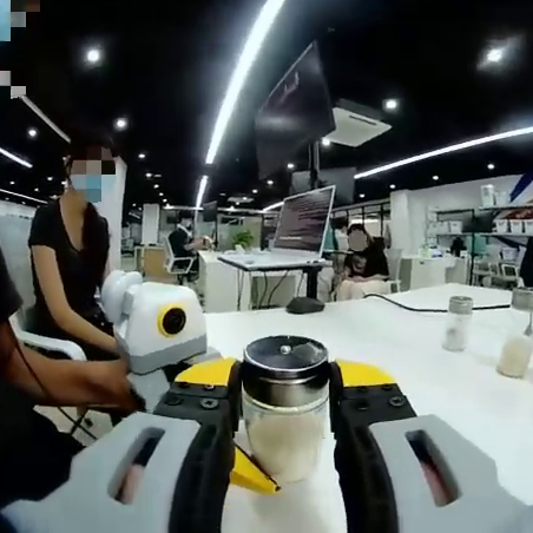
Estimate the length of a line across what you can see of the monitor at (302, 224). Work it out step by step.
True span ≈ 21.4 cm
Edge pixels: (298, 249), (308, 192)
Span in pixels = √((308 - 298)² + (249 - 192)²) = 58 px
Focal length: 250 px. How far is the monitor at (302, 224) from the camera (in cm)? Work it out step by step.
Depth = focal length × true span / span in pixels = 250 × 21.4 / 58 = 92.2 cm
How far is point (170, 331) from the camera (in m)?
0.165
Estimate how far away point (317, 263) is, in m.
0.732
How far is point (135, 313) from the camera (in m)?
0.147
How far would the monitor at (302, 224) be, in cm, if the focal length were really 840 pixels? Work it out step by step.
Depth = focal length × true span / span in pixels = 840 × 21.4 / 58 = 309.9 cm
